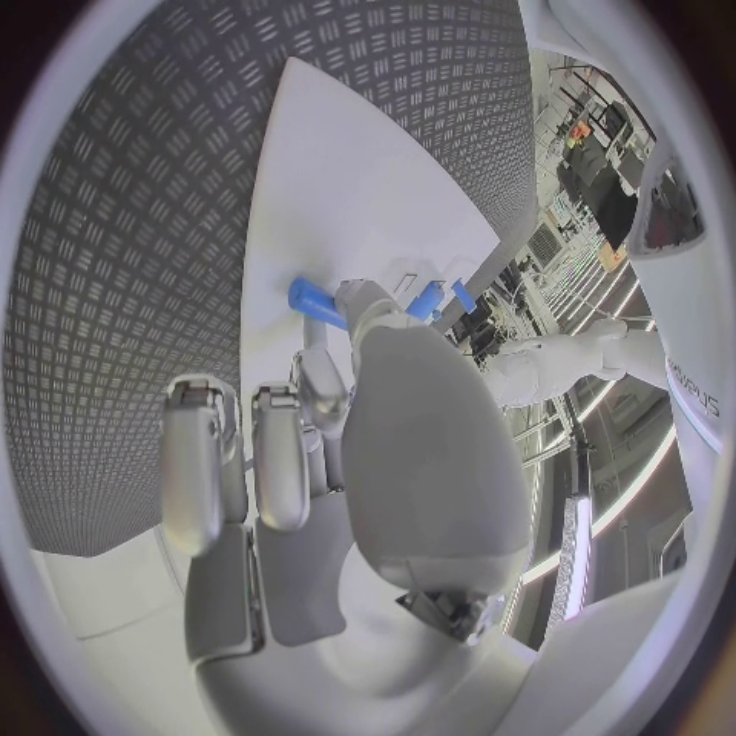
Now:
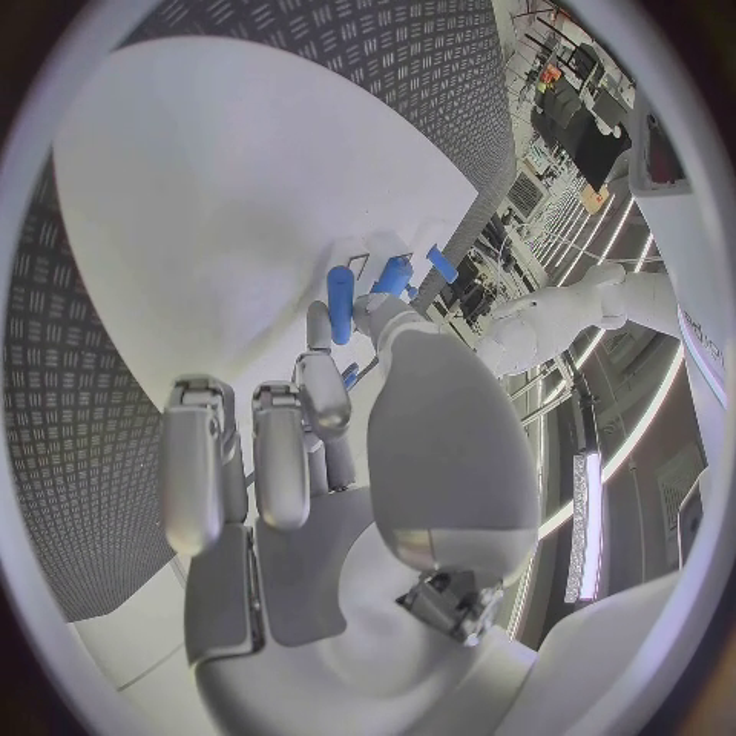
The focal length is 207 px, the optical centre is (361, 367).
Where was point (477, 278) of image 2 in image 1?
[490, 318]
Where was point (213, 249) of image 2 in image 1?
[332, 237]
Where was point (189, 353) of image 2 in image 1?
[284, 307]
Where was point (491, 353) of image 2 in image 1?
[495, 384]
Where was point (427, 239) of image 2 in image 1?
[455, 272]
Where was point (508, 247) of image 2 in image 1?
[522, 293]
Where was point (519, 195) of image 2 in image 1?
[538, 244]
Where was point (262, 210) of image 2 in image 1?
[366, 224]
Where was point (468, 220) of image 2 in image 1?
[488, 262]
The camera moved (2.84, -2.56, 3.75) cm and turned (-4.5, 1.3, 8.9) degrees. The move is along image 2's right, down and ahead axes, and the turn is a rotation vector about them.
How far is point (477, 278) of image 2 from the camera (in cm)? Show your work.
In image 1: (490, 318)
Lens distortion: too large to triangulate
Depth by eye ≈ 156.0 cm
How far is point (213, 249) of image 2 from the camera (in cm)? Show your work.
In image 1: (332, 237)
Lens distortion: too large to triangulate
Depth by eye ≈ 6.2 cm
